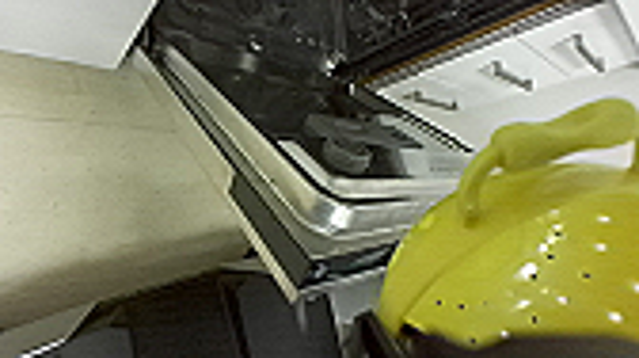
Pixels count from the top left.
Please compare the surface at x=192, y=24 and the surface at x=325, y=161 and say which is nearer to the camera.
the surface at x=325, y=161

What distance is the surface at x=77, y=70 from the camera at, in cm?
78.4 cm

What depth does the camera see the surface at x=599, y=43 at, in cm?
79.3 cm

Find the distance between the surface at x=420, y=249 and the surface at x=325, y=161. I need it in cm.
21.4 cm

Give an estimate of the distance between the surface at x=77, y=70 and the surface at x=599, y=43. I need it in cm.
119.4 cm

